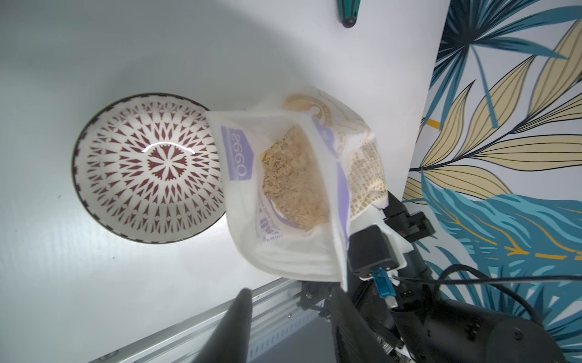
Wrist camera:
### If I want the fingers aimed exactly at the breakfast bowl at (147, 166), how do I shift them without going forward?
(A) 13.3 centimeters to the right, then 1.4 centimeters up
(B) 13.3 centimeters to the left, then 1.4 centimeters up
(B) 13.3 centimeters to the left, then 1.4 centimeters up

### how far forward must the claw go to be level with the breakfast bowl at (147, 166)
(A) 11.3 centimeters
(B) 20.4 centimeters
(C) 37.1 centimeters
(A) 11.3 centimeters

